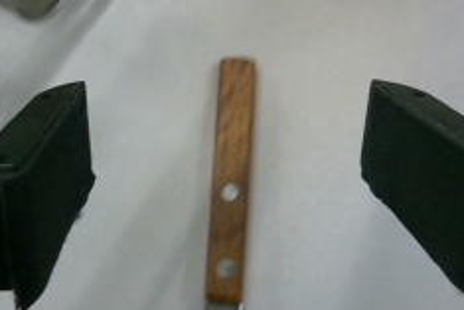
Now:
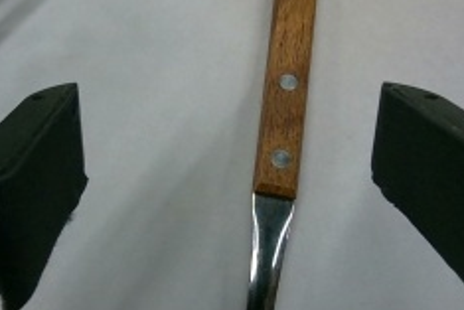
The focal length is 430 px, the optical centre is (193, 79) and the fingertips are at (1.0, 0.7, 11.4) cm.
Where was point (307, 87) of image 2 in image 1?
[247, 192]
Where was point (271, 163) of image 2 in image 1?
[217, 273]
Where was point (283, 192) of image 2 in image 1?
[228, 297]
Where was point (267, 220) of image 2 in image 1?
out of view
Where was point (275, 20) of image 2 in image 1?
[217, 130]
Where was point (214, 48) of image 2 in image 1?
[167, 158]
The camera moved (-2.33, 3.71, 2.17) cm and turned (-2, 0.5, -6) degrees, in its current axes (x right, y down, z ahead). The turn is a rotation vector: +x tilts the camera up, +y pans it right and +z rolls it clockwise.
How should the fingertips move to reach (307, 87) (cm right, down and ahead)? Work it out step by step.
Same point in image 1: (247, 192)
Lens distortion: small
Corrected for the turn = (247, 192) rotated by (2, -0.5, 6) degrees = (232, 181)
Disparity in y = 181 - 87 = 94 px
Pixels from centre = 181 - 79 = 102 px
Depth = (focal length · move down - pixels from centre · move ahead) / disparity = (430 · 3.71 - 102 · 2.17) / 94 = (1595.3 - 221.34) / 94 = 1373.96 / 94 = 14.6 cm
Right of the camera = (x - centre x) · depth / focal length = (307 - 193) · 14.6 / 430 = 3.9 cm
Down from the camera = (y - centre y) · depth / focal length = (87 - 79) · 14.6 / 430 = 0.3 cm
From the fingertips = (right, down, depth) - fingertips = (3.9, 0.3, 14.6) - (1.0, 0.7, 11.4) = (2.9, -0.4, 3.2) cm
Between the fingers? no
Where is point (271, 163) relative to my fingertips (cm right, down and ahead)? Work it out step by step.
Same point in image 1: (217, 273)
Lens distortion: small
Corrected for the turn = (217, 273) rotated by (2, -0.5, 6) degrees = (194, 256)
Disparity in y = 256 - 163 = 93 px
Pixels from centre = 256 - 79 = 177 px
Depth = (focal length · move down - pixels from centre · move ahead) / disparity = (430 · 3.71 - 177 · 2.17) / 93 = (1595.3 - 384.09) / 93 = 1211.21 / 93 = 13.0 cm
Right of the camera = (x - centre x) · depth / focal length = (271 - 193) · 13.0 / 430 = 2.4 cm
Down from the camera = (y - centre y) · depth / focal length = (163 - 79) · 13.0 / 430 = 2.5 cm
From the fingertips = (right, down, depth) - fingertips = (2.4, 2.5, 13.0) - (1.0, 0.7, 11.4) = (1.4, 1.8, 1.6) cm
Between the fingers? no
